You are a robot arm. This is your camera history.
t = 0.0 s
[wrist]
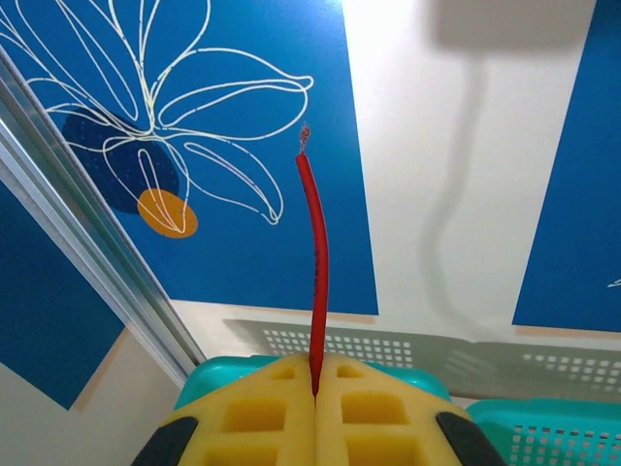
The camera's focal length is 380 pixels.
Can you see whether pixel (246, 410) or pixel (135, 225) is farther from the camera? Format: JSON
{"answer": "pixel (135, 225)"}
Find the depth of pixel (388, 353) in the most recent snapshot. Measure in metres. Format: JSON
{"answer_m": 0.432}
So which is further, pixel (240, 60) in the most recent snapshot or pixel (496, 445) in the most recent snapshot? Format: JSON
{"answer": "pixel (496, 445) in the most recent snapshot"}
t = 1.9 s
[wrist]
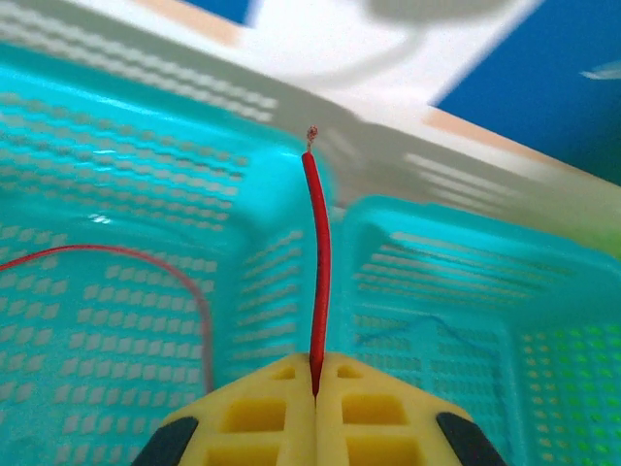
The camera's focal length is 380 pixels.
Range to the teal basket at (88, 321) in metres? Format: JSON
{"answer_m": 0.235}
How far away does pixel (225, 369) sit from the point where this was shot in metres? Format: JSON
{"answer_m": 0.248}
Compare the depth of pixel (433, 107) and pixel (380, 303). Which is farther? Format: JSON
{"answer": "pixel (380, 303)"}
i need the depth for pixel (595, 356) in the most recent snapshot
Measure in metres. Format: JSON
{"answer_m": 0.298}
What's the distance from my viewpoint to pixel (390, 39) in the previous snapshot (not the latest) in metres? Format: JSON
{"answer_m": 0.214}
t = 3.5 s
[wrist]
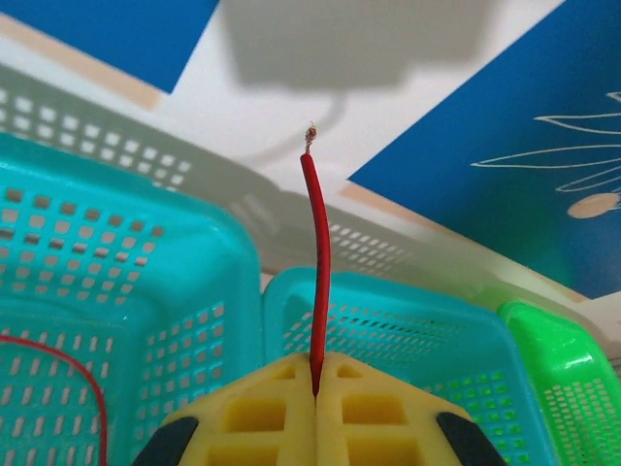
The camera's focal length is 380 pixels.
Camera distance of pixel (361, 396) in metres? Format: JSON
{"answer_m": 0.072}
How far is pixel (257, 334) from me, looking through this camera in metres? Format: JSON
{"answer_m": 0.191}
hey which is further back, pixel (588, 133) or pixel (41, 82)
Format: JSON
{"answer": "pixel (588, 133)"}
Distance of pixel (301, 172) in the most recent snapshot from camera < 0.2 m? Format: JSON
{"answer": false}
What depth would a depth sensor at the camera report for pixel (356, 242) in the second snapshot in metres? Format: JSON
{"answer_m": 0.214}
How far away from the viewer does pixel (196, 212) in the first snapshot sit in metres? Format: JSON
{"answer_m": 0.347}
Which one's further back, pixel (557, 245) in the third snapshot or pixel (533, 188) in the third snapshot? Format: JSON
{"answer": "pixel (557, 245) in the third snapshot"}
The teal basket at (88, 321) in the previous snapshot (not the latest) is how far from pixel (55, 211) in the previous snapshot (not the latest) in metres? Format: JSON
{"answer_m": 0.075}
